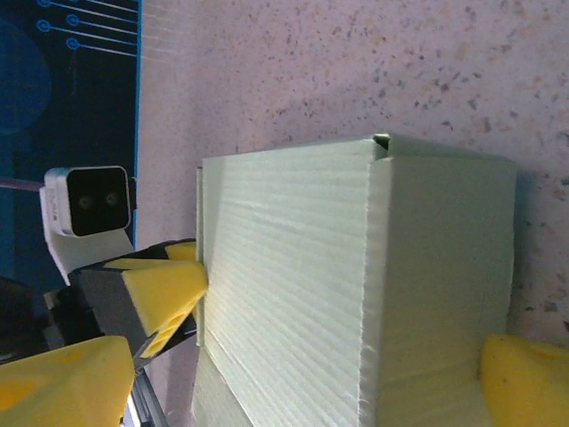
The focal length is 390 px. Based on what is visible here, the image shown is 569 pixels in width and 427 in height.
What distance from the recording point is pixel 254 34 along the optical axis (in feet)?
0.812

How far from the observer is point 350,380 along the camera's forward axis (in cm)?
8.7

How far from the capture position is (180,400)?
0.397 m

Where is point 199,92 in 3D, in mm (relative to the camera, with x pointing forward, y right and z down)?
(346, -76, -107)

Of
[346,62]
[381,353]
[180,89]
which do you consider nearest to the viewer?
[381,353]

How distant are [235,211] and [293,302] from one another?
0.194 ft

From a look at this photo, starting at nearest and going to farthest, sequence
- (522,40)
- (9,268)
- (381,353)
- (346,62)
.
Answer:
(381,353)
(522,40)
(346,62)
(9,268)

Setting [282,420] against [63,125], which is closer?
[282,420]

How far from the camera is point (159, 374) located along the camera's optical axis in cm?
48.0

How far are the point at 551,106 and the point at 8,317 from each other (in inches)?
12.18

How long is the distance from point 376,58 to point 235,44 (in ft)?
0.504

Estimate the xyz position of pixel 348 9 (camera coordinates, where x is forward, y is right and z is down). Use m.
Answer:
(0.166, 0.027, -0.088)

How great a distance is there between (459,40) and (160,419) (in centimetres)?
49.8

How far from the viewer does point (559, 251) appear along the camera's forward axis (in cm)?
9.4

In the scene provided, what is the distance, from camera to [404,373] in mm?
81

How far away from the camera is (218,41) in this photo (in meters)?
0.303

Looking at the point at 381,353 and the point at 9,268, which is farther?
the point at 9,268

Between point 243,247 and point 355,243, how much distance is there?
73 mm

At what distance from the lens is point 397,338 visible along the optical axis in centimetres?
8.0

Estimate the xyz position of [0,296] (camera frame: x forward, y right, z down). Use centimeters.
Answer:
(25.7, -18.5, 5.4)

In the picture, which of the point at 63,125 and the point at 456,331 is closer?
the point at 456,331

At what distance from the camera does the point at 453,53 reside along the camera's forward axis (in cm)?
12.0

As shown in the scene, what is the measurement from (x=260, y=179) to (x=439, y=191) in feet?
0.232
